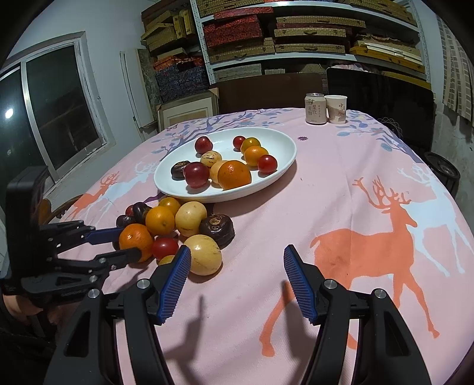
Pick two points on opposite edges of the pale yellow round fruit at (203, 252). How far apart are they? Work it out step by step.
Actual size ≈ 4.0 cm
Edges: (199, 234), (208, 275)
Size in pixels = √((208 − 199)² + (275 − 234)²) = 42 px
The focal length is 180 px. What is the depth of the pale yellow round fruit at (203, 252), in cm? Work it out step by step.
Depth = focal length × actual size ÷ size in pixels = 180 × 4.0 ÷ 42 = 17.1 cm
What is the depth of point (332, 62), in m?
0.940
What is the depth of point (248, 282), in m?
0.156
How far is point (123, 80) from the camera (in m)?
1.088
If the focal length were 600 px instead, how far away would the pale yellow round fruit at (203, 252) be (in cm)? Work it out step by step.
Depth = focal length × actual size ÷ size in pixels = 600 × 4.0 ÷ 42 = 57.1 cm
